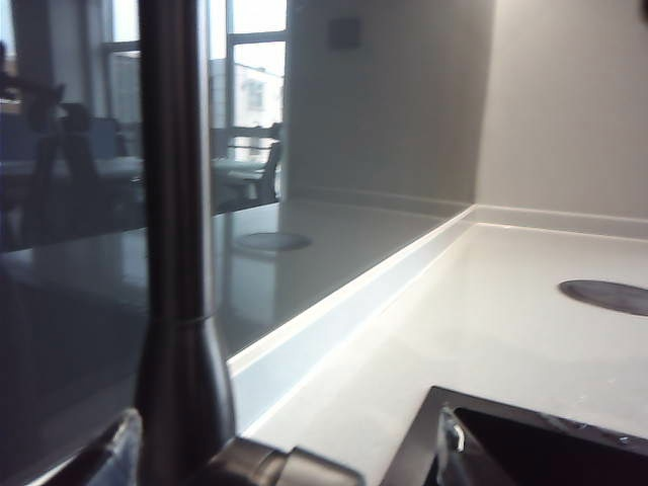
[INFO] true distance the spot at (x=96, y=209) to the spot at (x=122, y=409): 5 inches
[INFO] true distance the spot at (x=348, y=289) to the spot at (x=604, y=214): 38 inches
[INFO] true distance the spot at (x=92, y=372) to the spot at (x=566, y=81): 50 inches
[INFO] lens-to-spot at (x=566, y=81) distance: 46 inches
[INFO] extra camera distance the spot at (x=604, y=214) compared to the spot at (x=92, y=372): 37 inches
[INFO] shallower of the spot at (x=236, y=228) and the spot at (x=122, y=409): the spot at (x=122, y=409)
